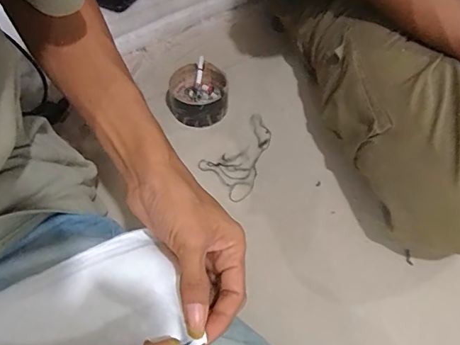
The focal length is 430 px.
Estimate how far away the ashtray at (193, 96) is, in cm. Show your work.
Opposite edges: (200, 56), (199, 128)
Actual size ≈ 9.9 cm
Size in the image = sqrt((200 - 199)^2 + (128 - 56)^2) = 72 px
Depth = focal length * actual size / size in the image = 430 * 9.9 / 72 = 59.1 cm
